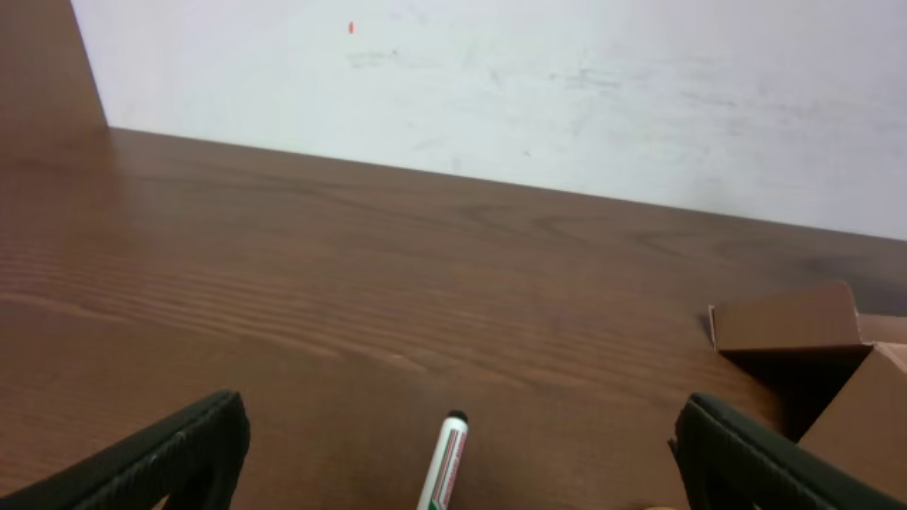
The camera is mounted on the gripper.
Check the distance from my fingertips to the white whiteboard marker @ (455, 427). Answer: Distance from the claw tips to the white whiteboard marker @ (455, 427) is estimated at 0.188 m.
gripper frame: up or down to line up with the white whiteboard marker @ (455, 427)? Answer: For pointing at the white whiteboard marker @ (455, 427), the required vertical shift in the tool frame is down.
